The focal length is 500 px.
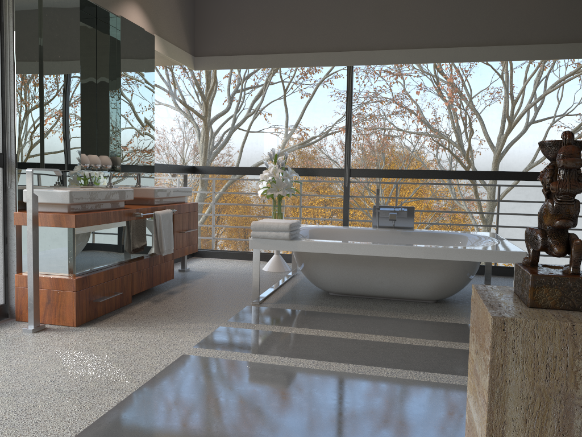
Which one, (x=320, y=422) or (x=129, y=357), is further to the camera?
(x=129, y=357)

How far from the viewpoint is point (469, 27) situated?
202 inches

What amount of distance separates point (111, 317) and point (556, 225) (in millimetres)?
3010

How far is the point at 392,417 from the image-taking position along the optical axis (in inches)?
80.8

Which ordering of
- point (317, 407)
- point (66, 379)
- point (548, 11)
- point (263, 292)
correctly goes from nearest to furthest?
point (317, 407) → point (66, 379) → point (263, 292) → point (548, 11)

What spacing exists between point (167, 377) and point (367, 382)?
3.13 ft

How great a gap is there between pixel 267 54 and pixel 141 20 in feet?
4.82

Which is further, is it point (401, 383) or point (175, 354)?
point (175, 354)

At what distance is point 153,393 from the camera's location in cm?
223

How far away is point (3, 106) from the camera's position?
322 cm

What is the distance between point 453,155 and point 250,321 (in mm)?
14619

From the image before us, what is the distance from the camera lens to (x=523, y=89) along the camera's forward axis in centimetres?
1597

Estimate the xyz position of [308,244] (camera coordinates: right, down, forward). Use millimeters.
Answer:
(128, 232, 3718)

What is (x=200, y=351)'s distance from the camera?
2.78 meters

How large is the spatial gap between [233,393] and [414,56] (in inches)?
164

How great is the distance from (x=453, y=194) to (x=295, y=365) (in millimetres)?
18361

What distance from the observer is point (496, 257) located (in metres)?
3.42

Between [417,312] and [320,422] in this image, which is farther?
[417,312]

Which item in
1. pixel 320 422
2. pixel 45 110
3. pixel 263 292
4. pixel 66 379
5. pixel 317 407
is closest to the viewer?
pixel 320 422

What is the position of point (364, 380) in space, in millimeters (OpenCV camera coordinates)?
(350, 803, 2418)

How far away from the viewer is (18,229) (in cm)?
330

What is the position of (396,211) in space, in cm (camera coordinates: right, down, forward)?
(102, -1, 484)

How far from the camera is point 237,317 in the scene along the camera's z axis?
3.47m
